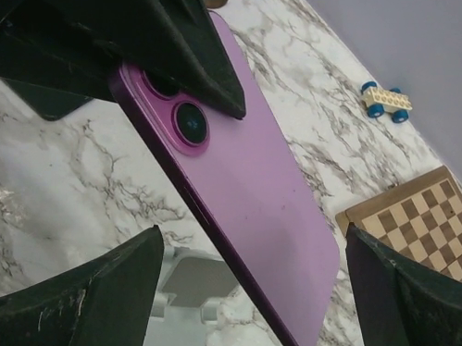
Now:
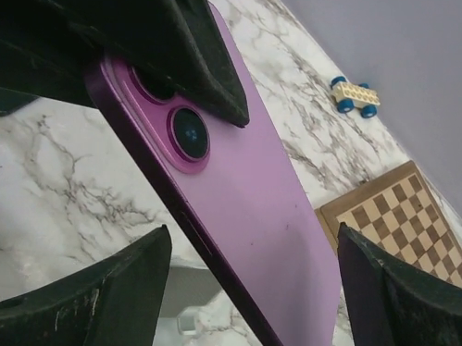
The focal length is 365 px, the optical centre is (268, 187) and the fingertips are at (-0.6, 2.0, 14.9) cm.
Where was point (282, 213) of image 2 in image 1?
[279, 195]
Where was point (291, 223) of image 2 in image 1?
[288, 204]
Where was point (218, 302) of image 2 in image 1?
[240, 297]
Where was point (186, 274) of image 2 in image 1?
[207, 266]
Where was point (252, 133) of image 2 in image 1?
[252, 125]
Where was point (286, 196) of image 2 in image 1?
[284, 181]
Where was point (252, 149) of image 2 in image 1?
[251, 139]
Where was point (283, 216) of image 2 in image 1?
[280, 198]
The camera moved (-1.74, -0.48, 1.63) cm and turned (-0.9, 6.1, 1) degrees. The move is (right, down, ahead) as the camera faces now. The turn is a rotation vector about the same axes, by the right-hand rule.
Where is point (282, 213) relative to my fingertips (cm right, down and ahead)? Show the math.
In image 1: (279, 195)
Lens distortion: small
Without the rotation = (279, 195) rotated by (0.9, -6.1, -1) degrees = (240, 189)
Disparity in x = 240 − 282 = -42 px
Pixels from centre = 240 − 268 = -28 px
Depth = (focal length × move right − pixels from centre × move ahead) ÷ disparity = (365 × (-1.74) − (-28) × 1.63) ÷ (-42) = (-635.1 − (-45.64)) ÷ (-42) = -589.46 ÷ (-42) = 14.0 cm
Right of the camera = (x − centre x) × depth ÷ focal length = (282 − 268) × 14.0 ÷ 365 = 0.5 cm
Down from the camera = (y − centre y) × depth ÷ focal length = (213 − 187) × 14.0 ÷ 365 = 1.0 cm
From the fingertips = (right, down, depth) − fingertips = (0.5, 1.0, 14.0) − (-0.6, 2.0, 14.9) = (1.1, -1.0, -0.9) cm
Would the fingertips close on that exact spot? maybe
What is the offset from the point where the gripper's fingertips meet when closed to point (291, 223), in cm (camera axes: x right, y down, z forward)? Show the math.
In image 1: (288, 204)
Lens distortion: small
Without the rotation = (288, 204) rotated by (0.9, -6.1, -1) degrees = (249, 198)
Disparity in x = 249 − 291 = -42 px
Pixels from centre = 249 − 268 = -19 px
Depth = (focal length × move right − pixels from centre × move ahead) ÷ disparity = (365 × (-1.74) − (-19) × 1.63) ÷ (-42) = (-635.1 − (-30.97)) ÷ (-42) = -604.13 ÷ (-42) = 14.4 cm
Right of the camera = (x − centre x) × depth ÷ focal length = (291 − 268) × 14.4 ÷ 365 = 0.9 cm
Down from the camera = (y − centre y) × depth ÷ focal length = (223 − 187) × 14.4 ÷ 365 = 1.4 cm
From the fingertips = (right, down, depth) − fingertips = (0.9, 1.4, 14.4) − (-0.6, 2.0, 14.9) = (1.5, -0.6, -0.5) cm
Would the fingertips close on that exact spot? yes
